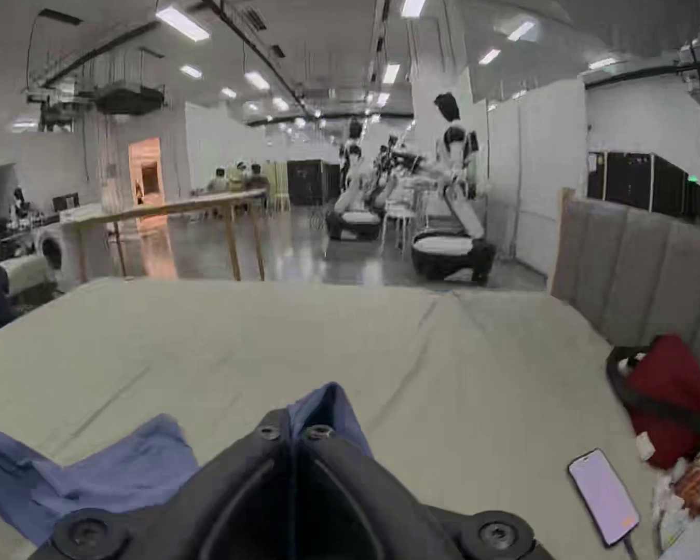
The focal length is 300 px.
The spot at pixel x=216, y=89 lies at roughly 6.650 meters from the camera.
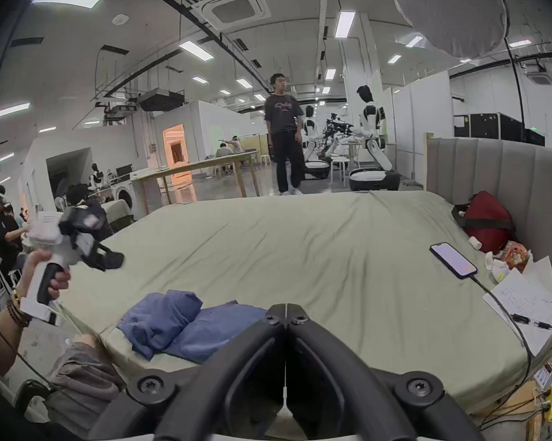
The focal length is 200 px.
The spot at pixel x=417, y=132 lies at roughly 2.434 meters from the camera.
